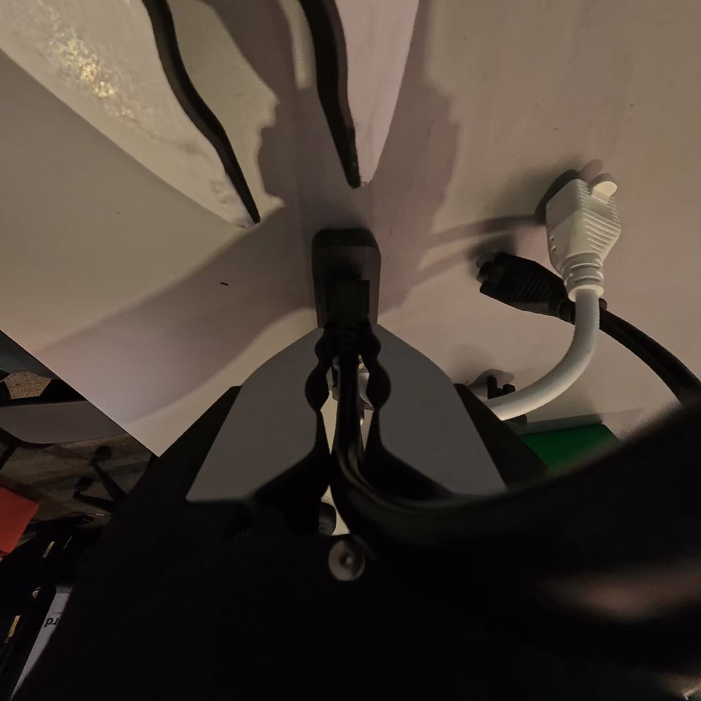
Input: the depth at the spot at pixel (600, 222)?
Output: 5.9 inches
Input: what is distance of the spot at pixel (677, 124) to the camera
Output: 6.0 inches
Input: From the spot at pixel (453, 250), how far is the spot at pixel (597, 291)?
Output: 3.1 inches
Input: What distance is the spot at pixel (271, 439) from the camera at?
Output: 3.0 inches
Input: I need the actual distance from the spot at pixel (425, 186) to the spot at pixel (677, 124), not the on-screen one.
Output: 5.0 inches
